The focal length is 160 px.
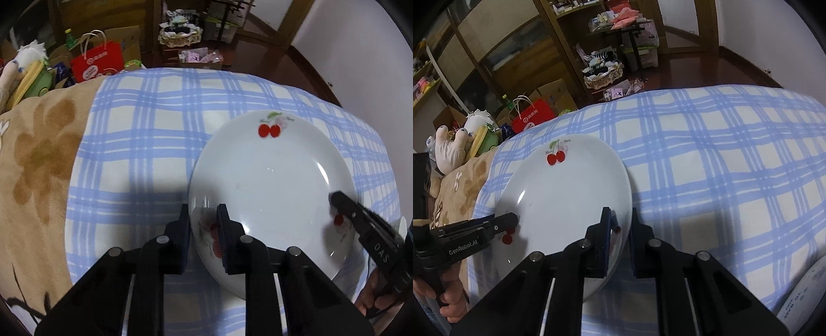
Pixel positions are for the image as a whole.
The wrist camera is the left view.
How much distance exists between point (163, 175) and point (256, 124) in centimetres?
10.1

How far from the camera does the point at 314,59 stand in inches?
42.98

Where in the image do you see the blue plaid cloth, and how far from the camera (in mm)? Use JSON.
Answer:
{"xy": [144, 134], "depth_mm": 136}

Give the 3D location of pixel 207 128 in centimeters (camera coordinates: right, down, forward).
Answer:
(0.3, -3.9, 15.3)

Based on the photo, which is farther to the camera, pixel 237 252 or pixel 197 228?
pixel 197 228

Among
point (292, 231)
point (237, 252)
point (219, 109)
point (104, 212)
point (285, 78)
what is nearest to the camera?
point (237, 252)

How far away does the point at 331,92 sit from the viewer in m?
1.02

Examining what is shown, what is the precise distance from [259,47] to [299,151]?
1.69 meters

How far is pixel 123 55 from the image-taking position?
56.8cm

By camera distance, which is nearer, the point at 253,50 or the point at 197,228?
the point at 197,228

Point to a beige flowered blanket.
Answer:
[39,155]

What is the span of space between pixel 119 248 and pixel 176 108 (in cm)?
13.7

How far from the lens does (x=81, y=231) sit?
0.297ft

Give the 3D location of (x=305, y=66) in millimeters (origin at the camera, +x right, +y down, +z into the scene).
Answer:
(1127, -1133, 1233)

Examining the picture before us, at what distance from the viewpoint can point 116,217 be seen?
4.22 inches

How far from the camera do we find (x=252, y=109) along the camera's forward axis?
16.6 cm

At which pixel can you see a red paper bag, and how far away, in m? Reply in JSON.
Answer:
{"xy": [97, 62], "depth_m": 0.432}

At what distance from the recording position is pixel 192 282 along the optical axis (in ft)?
0.33

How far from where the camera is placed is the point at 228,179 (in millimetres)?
133

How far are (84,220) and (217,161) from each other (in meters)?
0.12
